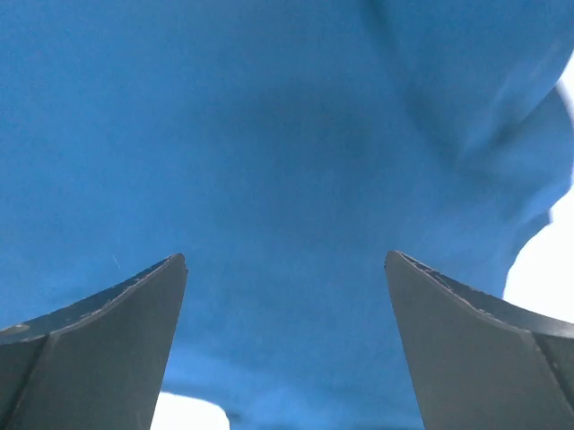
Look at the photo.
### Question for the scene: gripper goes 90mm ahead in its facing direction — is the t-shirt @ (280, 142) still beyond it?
Yes

